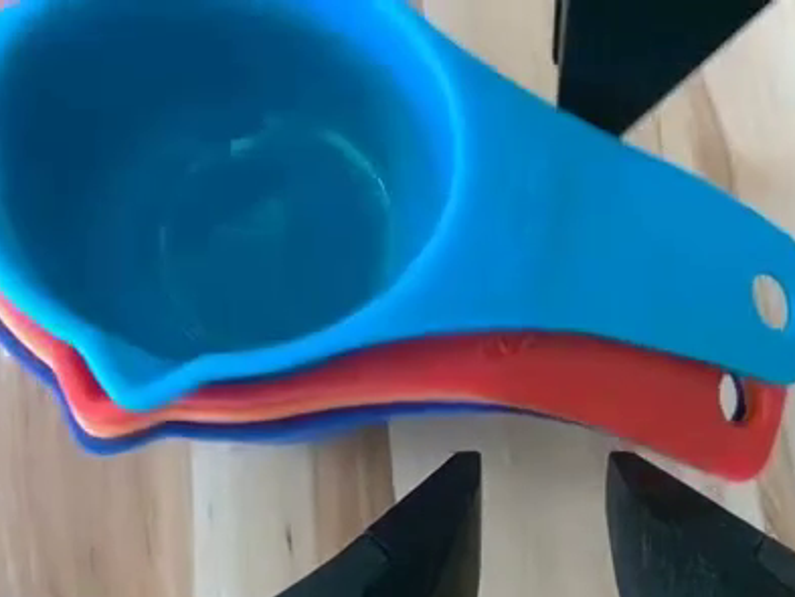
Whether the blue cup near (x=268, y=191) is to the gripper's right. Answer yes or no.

No.

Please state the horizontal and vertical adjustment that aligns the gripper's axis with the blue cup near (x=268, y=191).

5.1 cm left; 4.5 cm up.

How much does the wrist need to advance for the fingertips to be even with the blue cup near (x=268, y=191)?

2.5 cm.

